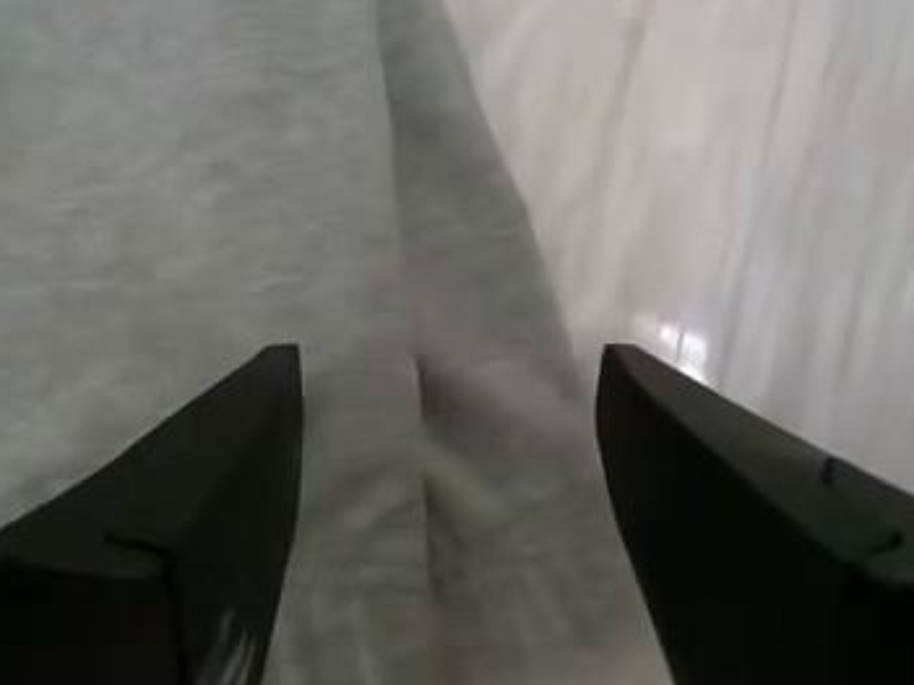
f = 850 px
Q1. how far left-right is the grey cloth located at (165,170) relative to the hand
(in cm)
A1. Left by 5 cm.

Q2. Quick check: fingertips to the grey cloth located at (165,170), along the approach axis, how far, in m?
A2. 0.04 m.

